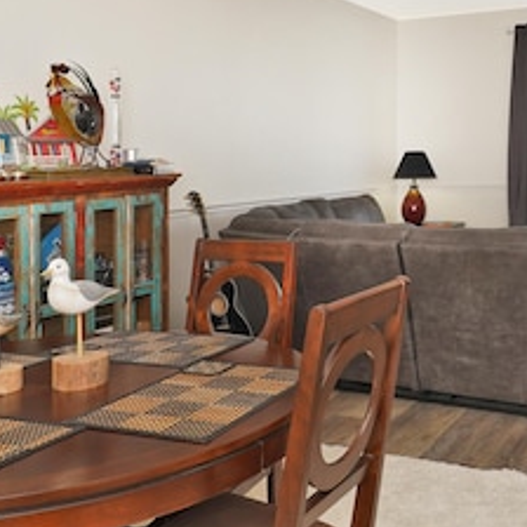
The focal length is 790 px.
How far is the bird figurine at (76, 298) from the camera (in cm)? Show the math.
Edges: (50, 259), (113, 298)
True size ≈ 15.3 cm
Apparent size = √((113 - 50)² + (298 - 259)²) = 74 px
Distance = focal length · true size / apparent size = 790 · 15.3 / 74 = 163.3 cm
